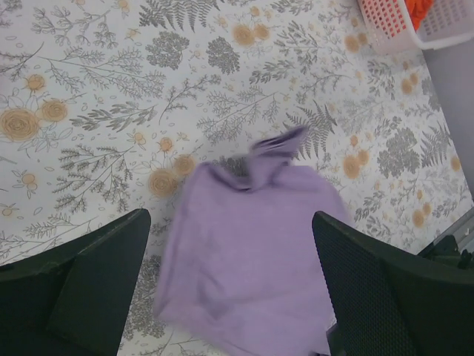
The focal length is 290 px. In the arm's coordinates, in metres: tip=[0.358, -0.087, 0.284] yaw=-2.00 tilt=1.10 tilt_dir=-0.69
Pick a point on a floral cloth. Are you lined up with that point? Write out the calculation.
Floral cloth: pixel (124, 93)
Where the gripper would land, going straight down: (140, 223)
Offset right in the picture ~ -0.032 m
Offset up in the picture ~ 0.174 m
Picture right, in the arm's axes = (cos(yaw), sin(yaw)) = (cos(-2.00), sin(-2.00)) = (-0.416, -0.909)
Picture up, in the arm's axes = (-sin(yaw), cos(yaw)) = (0.909, -0.416)
Move = offset right * picture right + offset up * picture up = -0.032 * (-0.416, -0.909) + 0.174 * (0.909, -0.416) = (0.171, -0.043) m
New position = tip + move = (0.358, -0.087) + (0.171, -0.043) = (0.529, -0.130) m
Distance to move = sqrt(0.171**2 + (-0.043)**2) = 0.176 m
Lined up (within 0.02 m)? 0.176 >= 0.02, so no
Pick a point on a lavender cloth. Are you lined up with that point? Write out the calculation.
Lavender cloth: pixel (241, 282)
Where the gripper would land, going straight down: (140, 223)
Offset right in the picture ~ 0.128 m
Offset up in the picture ~ -0.079 m
Picture right, in the arm's axes = (cos(yaw), sin(yaw)) = (cos(-2.00), sin(-2.00)) = (-0.416, -0.909)
Picture up, in the arm's axes = (-sin(yaw), cos(yaw)) = (0.909, -0.416)
Move = offset right * picture right + offset up * picture up = 0.128 * (-0.416, -0.909) + (-0.079) * (0.909, -0.416) = (-0.125, -0.083) m
New position = tip + move = (0.358, -0.087) + (-0.125, -0.083) = (0.233, -0.170) m
Distance to move = sqrt((-0.125)**2 + (-0.083)**2) = 0.150 m
Lined up (within 0.02 m)? 0.150 >= 0.02, so no
